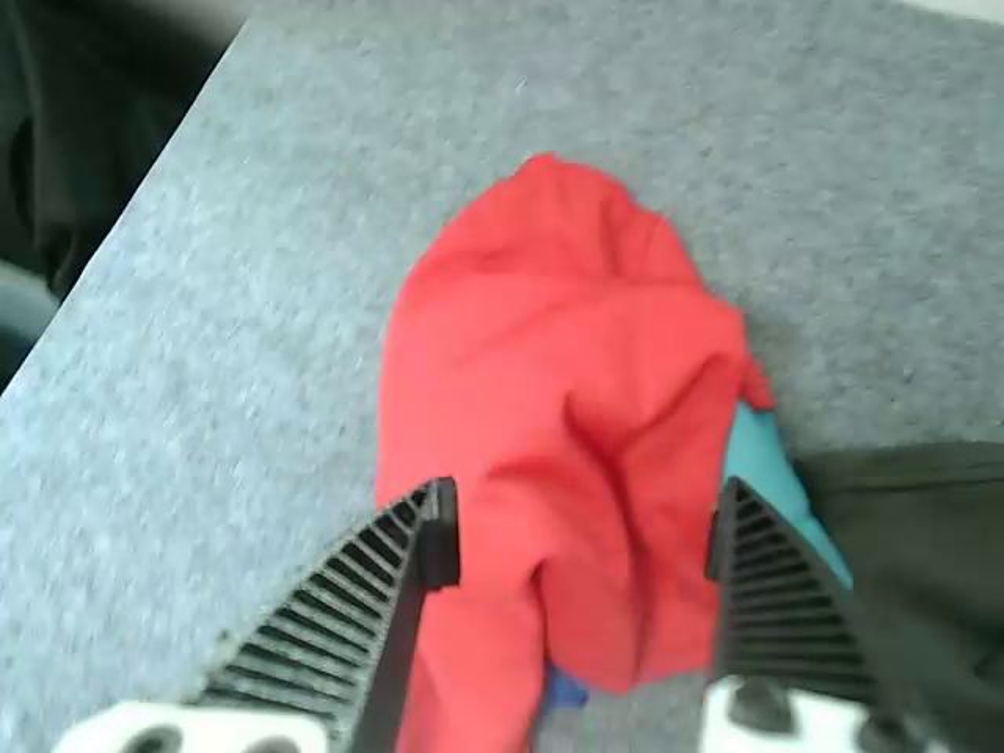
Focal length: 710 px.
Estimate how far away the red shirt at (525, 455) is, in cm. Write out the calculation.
Real span ≈ 13.7 cm
Opposite edges: (380, 449), (720, 465)
Span in pixels = √((720 - 380)² + (465 - 449)²) = 340 px
Depth = focal length · real span / span in pixels = 710 · 13.7 / 340 = 28.6 cm
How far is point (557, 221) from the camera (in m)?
0.353
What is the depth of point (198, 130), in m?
0.448
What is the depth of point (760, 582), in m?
0.101
